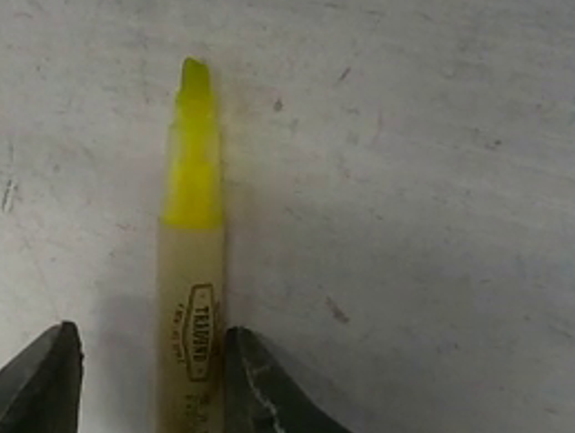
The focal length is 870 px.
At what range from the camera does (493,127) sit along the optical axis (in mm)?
126

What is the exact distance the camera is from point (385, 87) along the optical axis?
130mm

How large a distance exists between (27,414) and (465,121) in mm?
72

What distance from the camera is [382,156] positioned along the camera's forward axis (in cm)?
13.2

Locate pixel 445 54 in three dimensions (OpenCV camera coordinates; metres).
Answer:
(0.022, -0.023, 0.126)

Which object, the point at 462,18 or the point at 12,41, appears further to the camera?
the point at 12,41

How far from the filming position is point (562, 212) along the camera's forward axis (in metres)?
0.125

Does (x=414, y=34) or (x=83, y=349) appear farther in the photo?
(x=83, y=349)

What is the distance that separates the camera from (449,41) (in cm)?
12.5

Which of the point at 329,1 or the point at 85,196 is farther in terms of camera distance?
the point at 85,196

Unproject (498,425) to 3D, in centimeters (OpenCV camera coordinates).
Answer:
(3.2, 3.2, 13.5)

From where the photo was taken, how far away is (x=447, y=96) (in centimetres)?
12.7

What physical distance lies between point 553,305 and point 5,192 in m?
0.099

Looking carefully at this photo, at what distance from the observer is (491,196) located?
128mm

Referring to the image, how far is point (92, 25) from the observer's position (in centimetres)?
14.6

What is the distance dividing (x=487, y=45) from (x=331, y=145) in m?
0.027

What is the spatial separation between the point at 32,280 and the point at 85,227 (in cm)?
1.8

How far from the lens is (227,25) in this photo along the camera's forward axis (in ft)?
0.449

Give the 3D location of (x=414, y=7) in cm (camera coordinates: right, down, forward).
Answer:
(1.7, -2.9, 12.6)

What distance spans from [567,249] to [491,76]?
0.026 m

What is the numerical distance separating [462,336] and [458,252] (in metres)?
0.013
